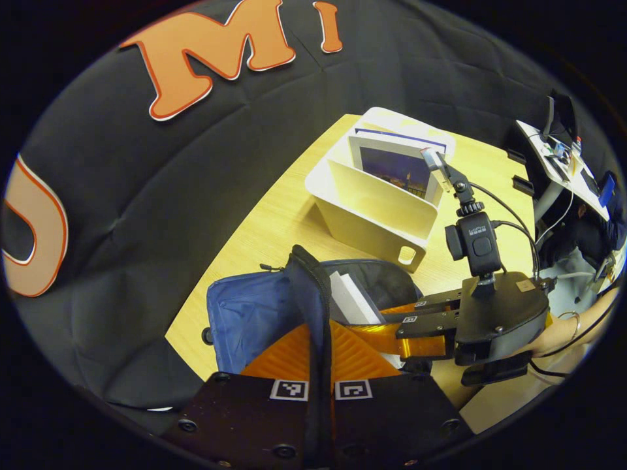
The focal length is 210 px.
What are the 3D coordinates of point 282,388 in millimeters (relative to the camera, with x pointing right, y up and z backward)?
(-12, -69, -61)

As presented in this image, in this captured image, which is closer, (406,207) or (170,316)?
(406,207)

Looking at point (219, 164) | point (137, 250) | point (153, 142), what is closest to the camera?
point (153, 142)

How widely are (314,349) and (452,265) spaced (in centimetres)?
42.6

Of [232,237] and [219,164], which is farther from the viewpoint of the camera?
[232,237]

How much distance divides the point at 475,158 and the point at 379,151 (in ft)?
1.568

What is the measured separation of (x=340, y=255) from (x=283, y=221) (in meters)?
0.194

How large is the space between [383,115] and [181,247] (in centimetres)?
63.2

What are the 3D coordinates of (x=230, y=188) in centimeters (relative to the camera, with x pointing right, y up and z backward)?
(-20.6, 13.3, -48.3)

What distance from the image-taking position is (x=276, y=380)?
6.6cm

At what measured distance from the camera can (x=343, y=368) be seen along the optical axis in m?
0.080

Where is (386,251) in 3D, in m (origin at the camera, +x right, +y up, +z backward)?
(0.147, -0.037, -0.398)

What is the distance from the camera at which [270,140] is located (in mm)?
508

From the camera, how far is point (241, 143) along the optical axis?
16.79 inches

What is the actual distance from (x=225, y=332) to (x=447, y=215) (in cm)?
59.1

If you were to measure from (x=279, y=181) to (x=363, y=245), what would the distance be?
37.5 cm

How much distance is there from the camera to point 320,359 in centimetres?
9.0

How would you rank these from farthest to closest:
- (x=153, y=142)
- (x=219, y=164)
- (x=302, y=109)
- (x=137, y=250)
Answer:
1. (x=302, y=109)
2. (x=219, y=164)
3. (x=137, y=250)
4. (x=153, y=142)

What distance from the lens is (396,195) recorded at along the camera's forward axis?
14.32 inches

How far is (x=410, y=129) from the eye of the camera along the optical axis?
0.433 m

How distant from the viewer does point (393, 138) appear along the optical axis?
293 mm

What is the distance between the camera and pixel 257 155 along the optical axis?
50.1 cm

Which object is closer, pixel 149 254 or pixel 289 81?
pixel 149 254
